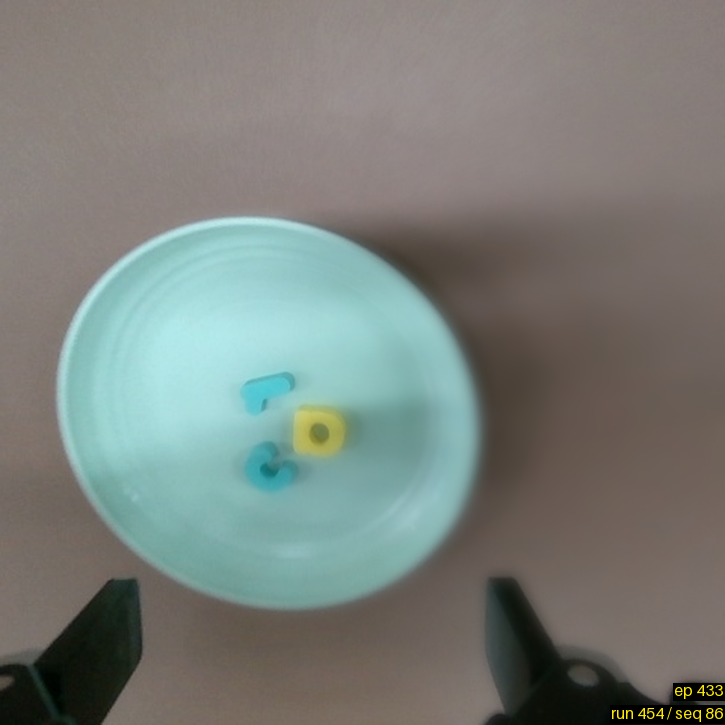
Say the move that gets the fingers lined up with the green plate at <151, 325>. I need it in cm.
Left 8.4 cm; up 7.3 cm
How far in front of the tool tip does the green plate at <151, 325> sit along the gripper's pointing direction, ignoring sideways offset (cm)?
About 11.7 cm
